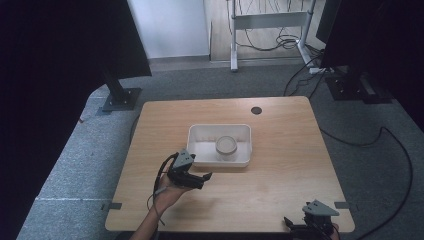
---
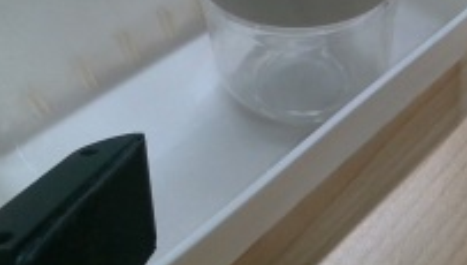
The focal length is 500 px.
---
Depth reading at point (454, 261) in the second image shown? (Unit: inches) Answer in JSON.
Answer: {"value_in": 7.3}
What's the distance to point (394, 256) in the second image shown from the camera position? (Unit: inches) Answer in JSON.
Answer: {"value_in": 7.5}
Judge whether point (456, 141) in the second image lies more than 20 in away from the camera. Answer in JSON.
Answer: {"value": false}
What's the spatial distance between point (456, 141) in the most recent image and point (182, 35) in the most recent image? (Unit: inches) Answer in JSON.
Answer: {"value_in": 6.1}
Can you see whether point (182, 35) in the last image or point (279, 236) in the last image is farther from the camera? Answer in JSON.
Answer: {"value": "point (182, 35) in the last image"}
